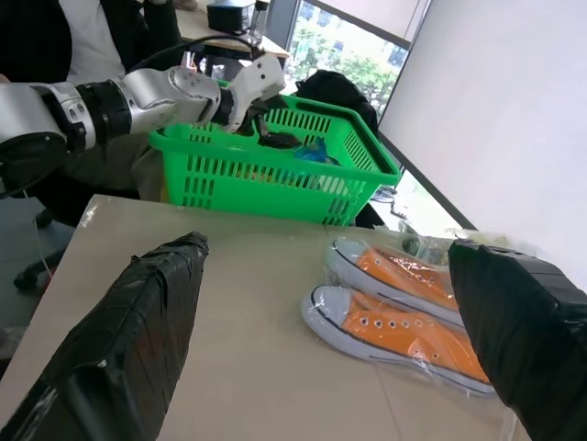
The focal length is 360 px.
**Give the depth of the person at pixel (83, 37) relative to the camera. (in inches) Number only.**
36.5

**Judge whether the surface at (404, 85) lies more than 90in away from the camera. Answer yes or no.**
No

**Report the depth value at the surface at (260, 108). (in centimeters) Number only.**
46.4

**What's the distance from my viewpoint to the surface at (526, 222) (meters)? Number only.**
0.745

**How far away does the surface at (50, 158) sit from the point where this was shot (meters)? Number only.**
0.297

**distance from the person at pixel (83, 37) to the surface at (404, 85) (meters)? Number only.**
0.966

